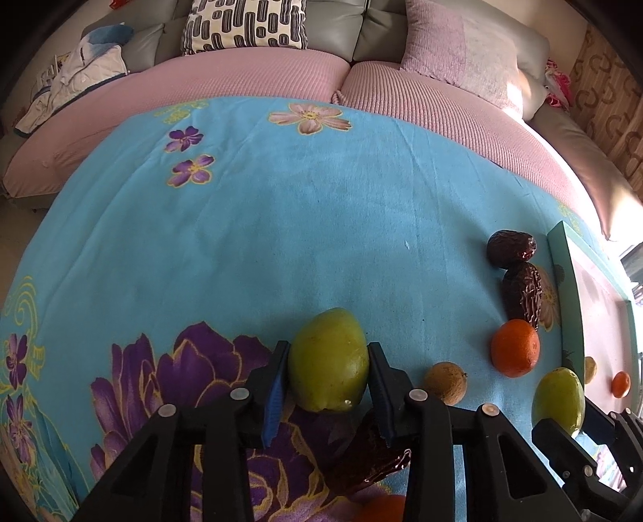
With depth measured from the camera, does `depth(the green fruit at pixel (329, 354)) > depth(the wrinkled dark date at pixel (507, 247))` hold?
No.

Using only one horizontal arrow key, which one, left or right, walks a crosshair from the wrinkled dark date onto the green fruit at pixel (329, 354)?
Left.

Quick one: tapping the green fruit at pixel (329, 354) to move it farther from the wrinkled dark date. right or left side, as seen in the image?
Right.

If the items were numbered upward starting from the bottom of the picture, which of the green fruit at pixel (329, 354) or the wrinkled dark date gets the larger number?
The wrinkled dark date.

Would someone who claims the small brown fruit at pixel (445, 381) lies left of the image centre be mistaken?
Yes.

